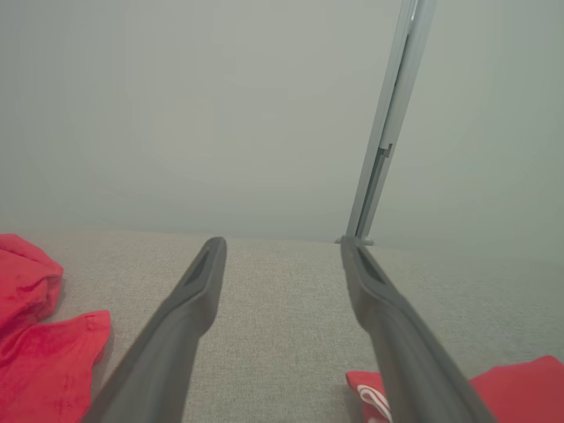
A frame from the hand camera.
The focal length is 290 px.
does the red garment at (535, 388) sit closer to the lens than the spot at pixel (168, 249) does yep
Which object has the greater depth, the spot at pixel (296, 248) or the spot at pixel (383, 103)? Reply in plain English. Looks like the spot at pixel (383, 103).
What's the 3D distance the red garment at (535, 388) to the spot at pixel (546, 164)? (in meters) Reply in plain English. Roughly 0.798 metres in a straight line.
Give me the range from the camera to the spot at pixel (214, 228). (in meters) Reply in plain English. About 0.725 metres.
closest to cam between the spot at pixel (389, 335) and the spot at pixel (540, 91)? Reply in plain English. The spot at pixel (389, 335).
